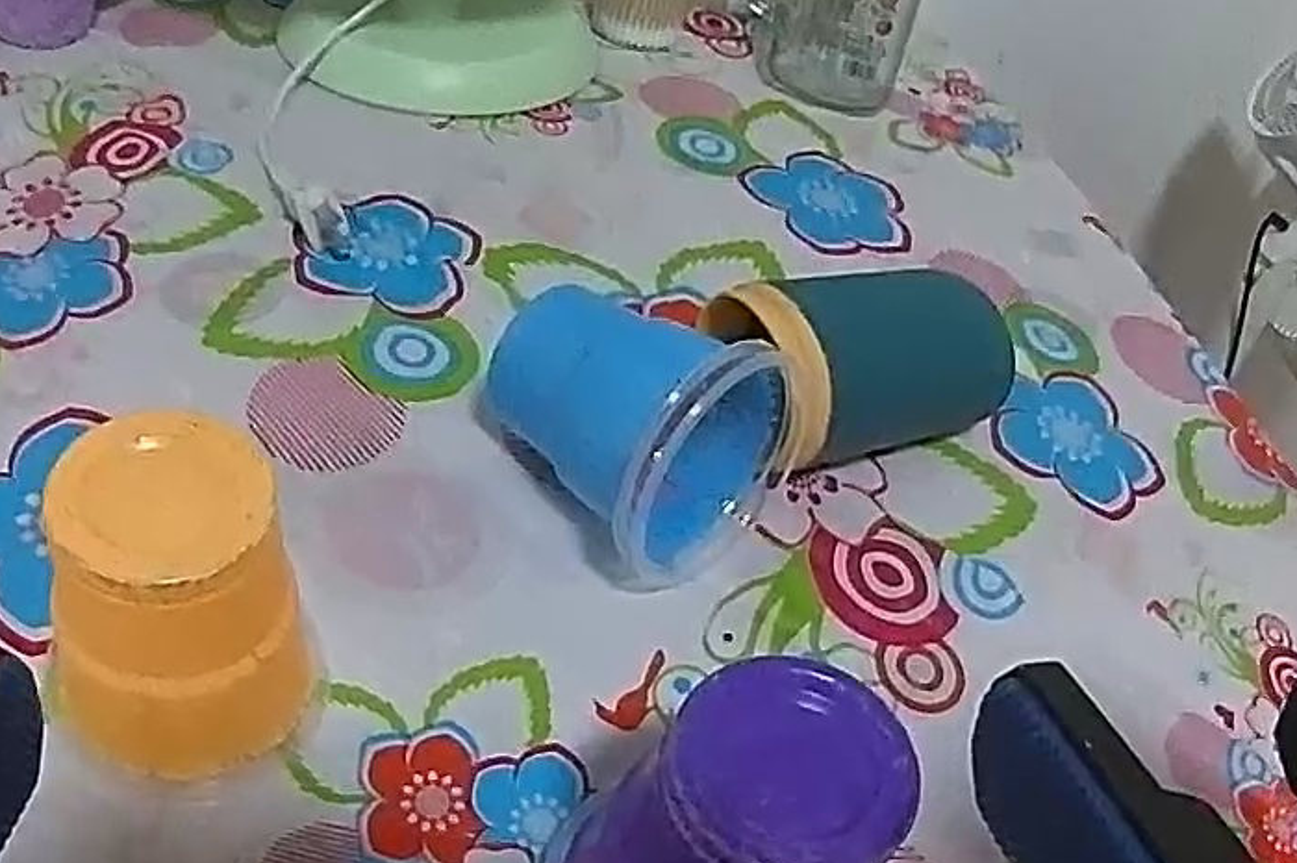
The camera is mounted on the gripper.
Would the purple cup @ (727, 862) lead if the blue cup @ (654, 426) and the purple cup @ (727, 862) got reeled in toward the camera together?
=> yes
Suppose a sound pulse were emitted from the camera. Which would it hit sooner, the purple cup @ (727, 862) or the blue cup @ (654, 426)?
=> the purple cup
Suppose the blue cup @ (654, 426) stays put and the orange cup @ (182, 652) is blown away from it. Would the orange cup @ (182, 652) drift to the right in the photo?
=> no
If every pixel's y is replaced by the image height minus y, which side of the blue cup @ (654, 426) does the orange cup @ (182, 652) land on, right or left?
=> left
